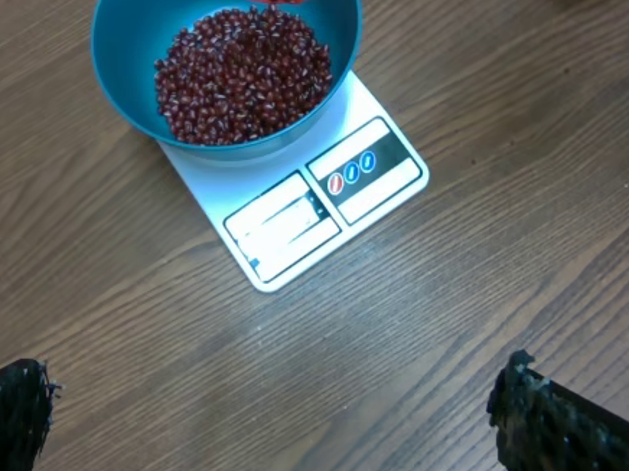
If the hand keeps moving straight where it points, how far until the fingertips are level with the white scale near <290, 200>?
roughly 24 cm

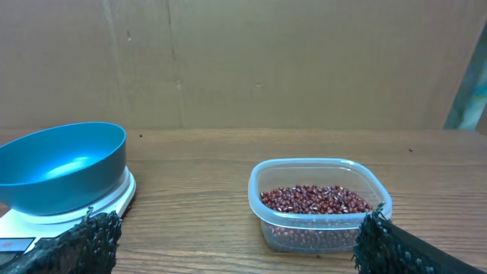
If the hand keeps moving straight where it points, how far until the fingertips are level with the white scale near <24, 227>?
roughly 16 cm

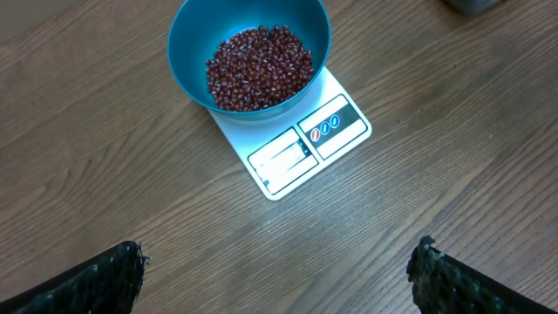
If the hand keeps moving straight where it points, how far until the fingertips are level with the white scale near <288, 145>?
roughly 24 cm

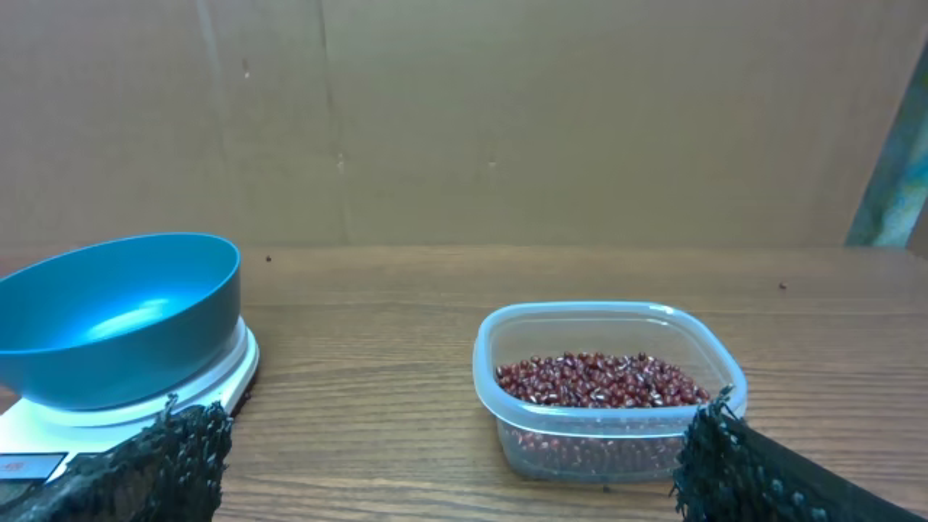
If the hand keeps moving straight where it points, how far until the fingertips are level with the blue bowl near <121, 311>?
roughly 27 cm

